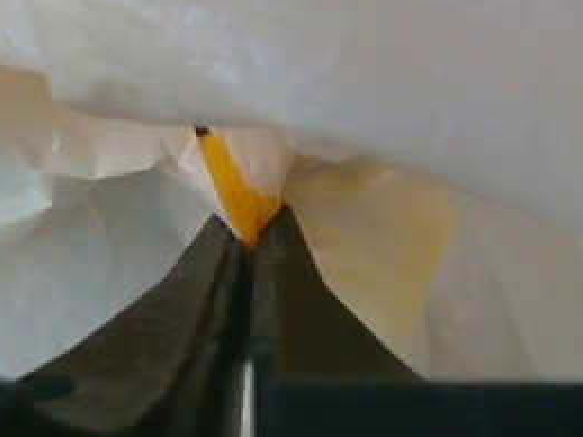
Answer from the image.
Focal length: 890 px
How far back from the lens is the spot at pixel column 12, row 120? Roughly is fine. Somewhere near 6in.
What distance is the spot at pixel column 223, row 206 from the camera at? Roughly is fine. The camera is 5in from the spot at pixel column 223, row 206.
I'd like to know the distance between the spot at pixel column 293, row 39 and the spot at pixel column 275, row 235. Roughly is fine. About 1in, straight-line.
